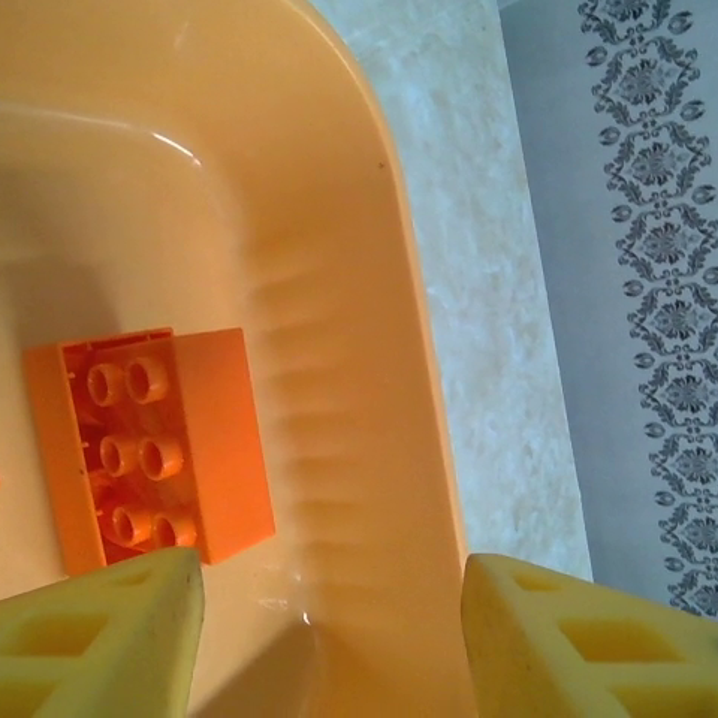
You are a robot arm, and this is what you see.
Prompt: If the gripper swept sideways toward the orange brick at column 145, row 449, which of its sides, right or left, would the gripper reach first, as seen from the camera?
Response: Right

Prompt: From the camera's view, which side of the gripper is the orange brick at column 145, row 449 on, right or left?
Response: Left

